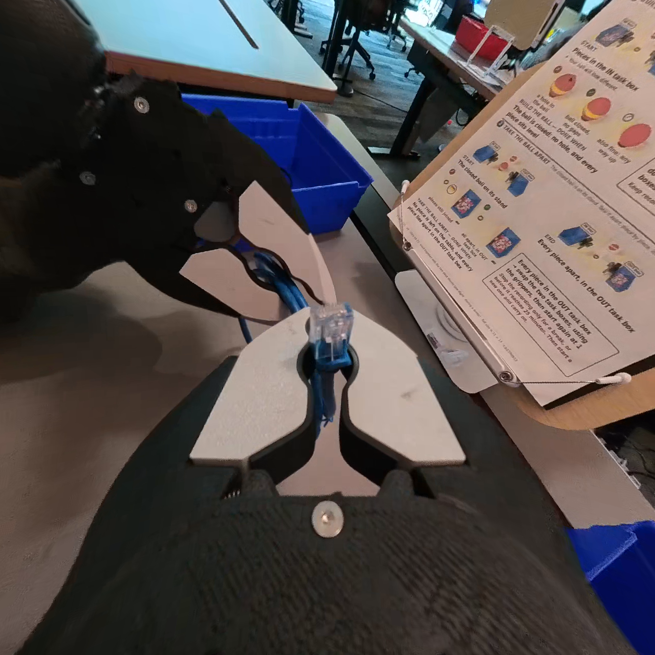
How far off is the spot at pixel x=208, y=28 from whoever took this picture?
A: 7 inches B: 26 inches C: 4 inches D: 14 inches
B: 26 inches
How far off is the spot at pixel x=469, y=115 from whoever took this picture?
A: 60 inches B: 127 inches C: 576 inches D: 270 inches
A: 60 inches
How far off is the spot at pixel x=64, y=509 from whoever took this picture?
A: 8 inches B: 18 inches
A: 8 inches
